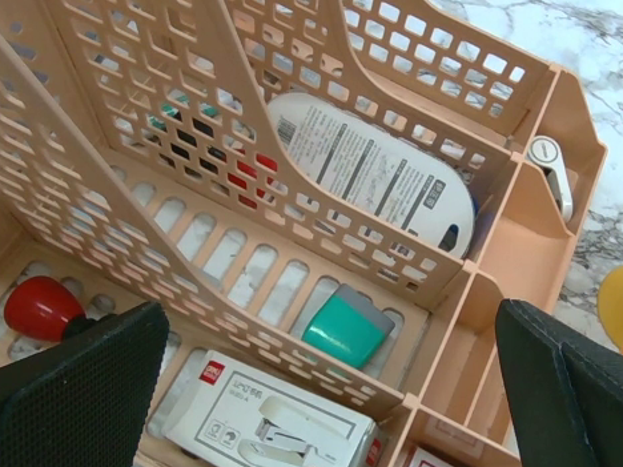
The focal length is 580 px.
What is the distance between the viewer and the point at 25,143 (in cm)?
22.9

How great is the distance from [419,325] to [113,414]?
0.282m

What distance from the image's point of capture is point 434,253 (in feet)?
1.025

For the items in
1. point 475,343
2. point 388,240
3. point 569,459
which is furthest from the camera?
point 475,343

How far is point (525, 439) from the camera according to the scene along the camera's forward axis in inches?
4.86

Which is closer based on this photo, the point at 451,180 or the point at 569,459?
the point at 569,459

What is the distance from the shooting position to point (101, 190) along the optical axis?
0.733ft

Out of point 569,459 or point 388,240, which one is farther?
point 388,240

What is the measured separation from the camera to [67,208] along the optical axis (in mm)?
281

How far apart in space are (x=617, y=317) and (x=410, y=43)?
0.246m

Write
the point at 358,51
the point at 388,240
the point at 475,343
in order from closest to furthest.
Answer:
the point at 388,240 → the point at 475,343 → the point at 358,51

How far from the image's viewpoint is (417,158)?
0.353 metres

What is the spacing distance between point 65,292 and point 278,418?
0.149m

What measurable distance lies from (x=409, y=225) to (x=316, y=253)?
0.227 ft

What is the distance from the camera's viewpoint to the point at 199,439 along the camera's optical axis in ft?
0.997

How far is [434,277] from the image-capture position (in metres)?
0.336

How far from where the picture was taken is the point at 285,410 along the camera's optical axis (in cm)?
29.6

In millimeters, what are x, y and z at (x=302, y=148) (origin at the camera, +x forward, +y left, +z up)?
(392, 5, 57)

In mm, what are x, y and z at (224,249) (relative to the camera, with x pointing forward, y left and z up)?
(393, 57, -11)

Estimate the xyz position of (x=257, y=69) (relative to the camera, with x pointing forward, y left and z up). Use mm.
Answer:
(396, 35, 111)

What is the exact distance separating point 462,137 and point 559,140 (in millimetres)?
120

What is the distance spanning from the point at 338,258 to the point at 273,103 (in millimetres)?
116
